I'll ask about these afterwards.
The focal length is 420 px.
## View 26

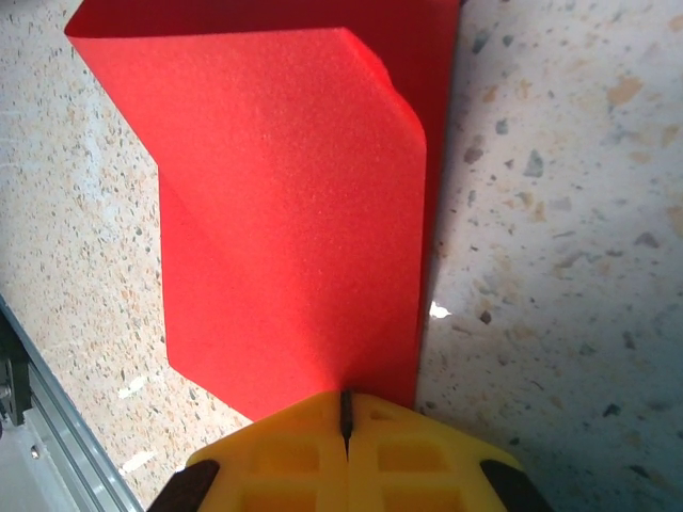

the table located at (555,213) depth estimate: 6 centimeters
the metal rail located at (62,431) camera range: 26 centimeters
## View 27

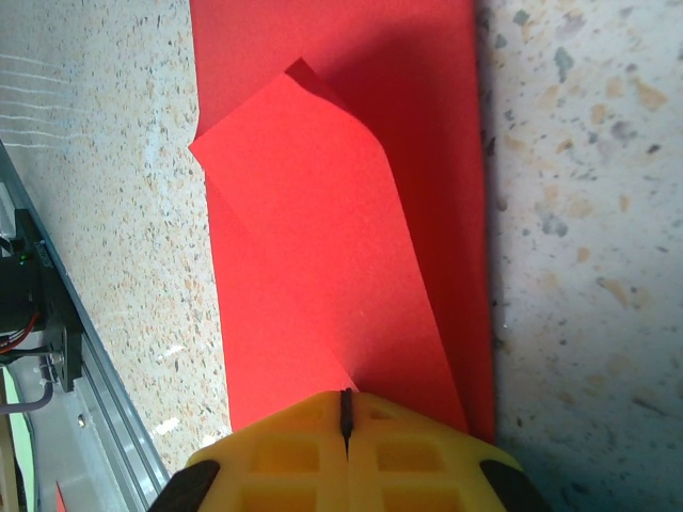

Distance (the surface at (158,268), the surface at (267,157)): 11 centimeters
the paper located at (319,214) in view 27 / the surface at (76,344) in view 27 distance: 30 centimeters
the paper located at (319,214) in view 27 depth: 8 centimeters
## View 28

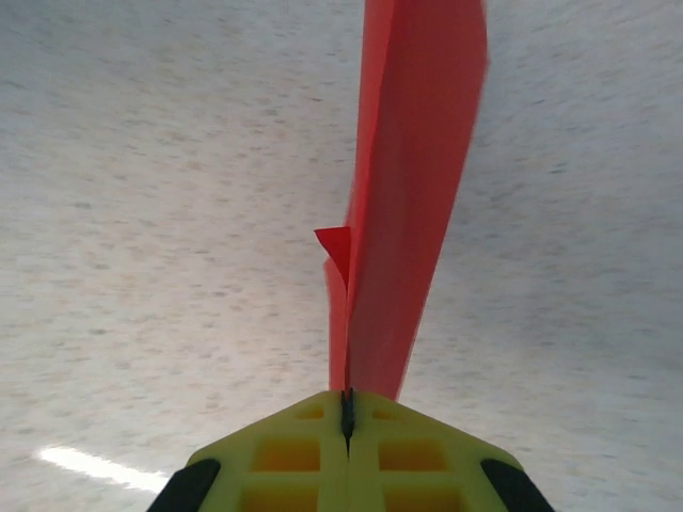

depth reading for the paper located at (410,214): 24 centimeters
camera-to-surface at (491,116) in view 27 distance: 7 centimeters
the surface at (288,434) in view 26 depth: 7 centimeters
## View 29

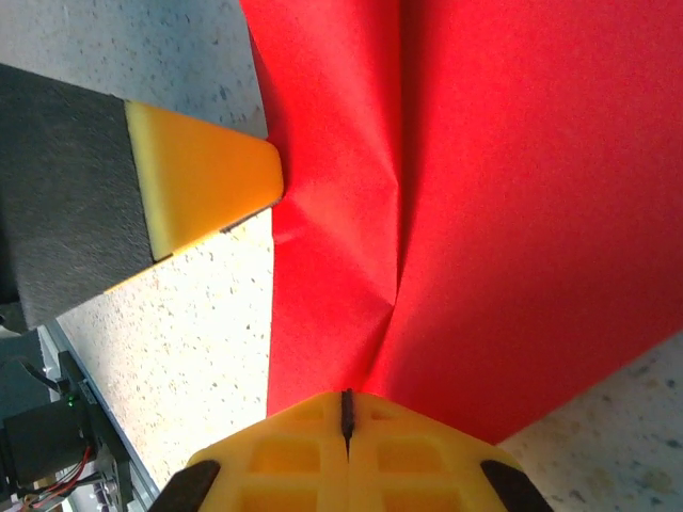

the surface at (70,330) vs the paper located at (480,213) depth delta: 36 centimeters
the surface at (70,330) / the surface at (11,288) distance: 41 centimeters
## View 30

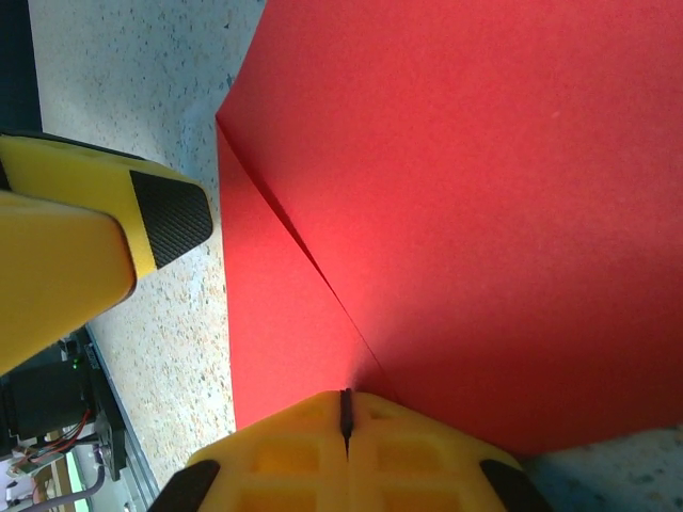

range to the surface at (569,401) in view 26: 6 centimeters
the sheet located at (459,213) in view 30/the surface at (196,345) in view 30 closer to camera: The sheet located at (459,213) in view 30
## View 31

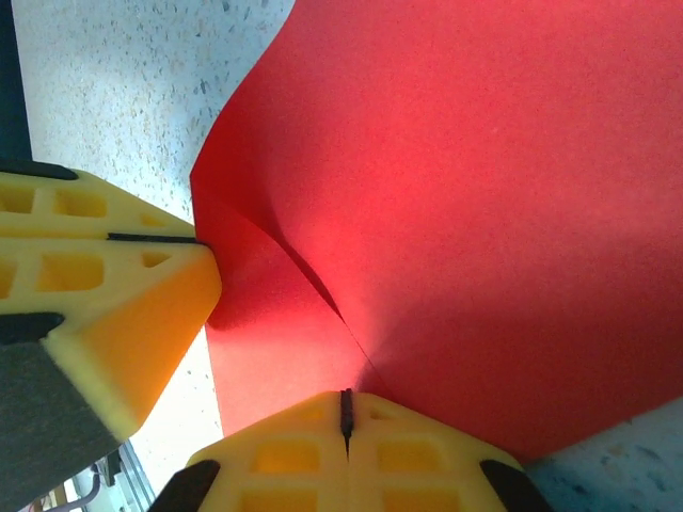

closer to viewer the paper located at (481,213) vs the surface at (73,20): The paper located at (481,213)
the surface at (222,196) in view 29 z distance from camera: 10 centimeters
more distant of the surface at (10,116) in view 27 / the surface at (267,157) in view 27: The surface at (10,116) in view 27
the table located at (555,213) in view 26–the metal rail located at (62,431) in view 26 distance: 32 centimeters
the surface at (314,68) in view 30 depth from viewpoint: 9 centimeters
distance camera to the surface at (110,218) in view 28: 24 centimeters
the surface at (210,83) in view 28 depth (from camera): 26 centimeters
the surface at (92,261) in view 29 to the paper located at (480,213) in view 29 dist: 8 centimeters
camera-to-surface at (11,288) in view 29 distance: 9 centimeters
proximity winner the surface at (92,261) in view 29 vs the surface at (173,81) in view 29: The surface at (92,261) in view 29
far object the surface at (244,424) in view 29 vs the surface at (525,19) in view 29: The surface at (244,424) in view 29
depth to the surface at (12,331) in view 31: 6 centimeters
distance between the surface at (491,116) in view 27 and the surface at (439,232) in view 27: 2 centimeters
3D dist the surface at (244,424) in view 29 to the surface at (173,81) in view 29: 14 centimeters
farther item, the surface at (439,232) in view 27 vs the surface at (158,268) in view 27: The surface at (158,268) in view 27
